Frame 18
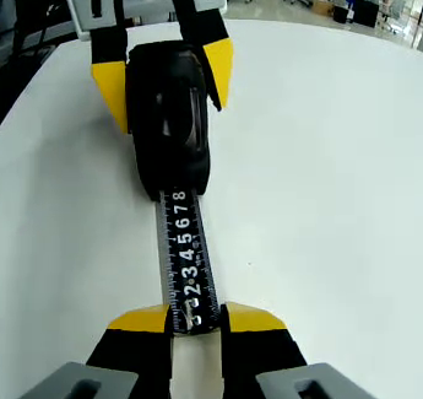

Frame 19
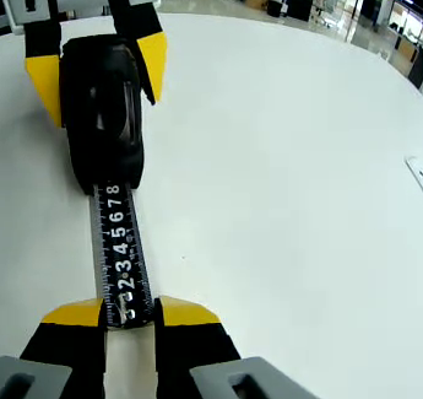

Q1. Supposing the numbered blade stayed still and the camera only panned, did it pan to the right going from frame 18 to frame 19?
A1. Yes

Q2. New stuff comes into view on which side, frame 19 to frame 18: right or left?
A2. Left

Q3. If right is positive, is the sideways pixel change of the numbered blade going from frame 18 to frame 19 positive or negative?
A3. Negative

